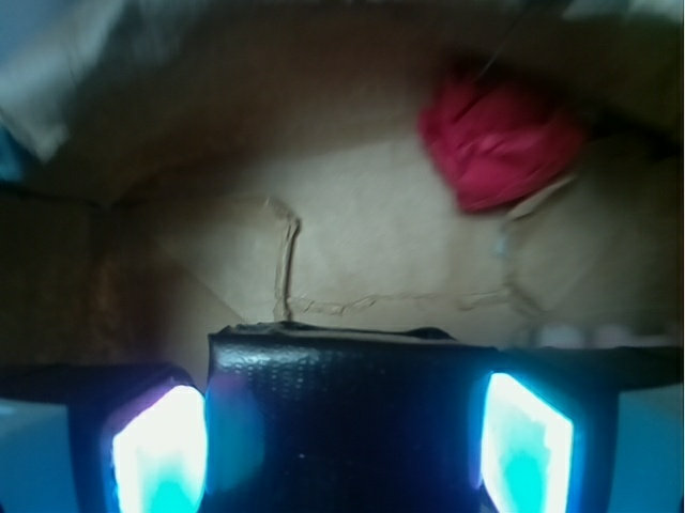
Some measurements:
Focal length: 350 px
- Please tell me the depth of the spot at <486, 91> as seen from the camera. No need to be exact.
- 124 mm
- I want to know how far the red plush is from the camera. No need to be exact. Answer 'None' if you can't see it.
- 120 mm
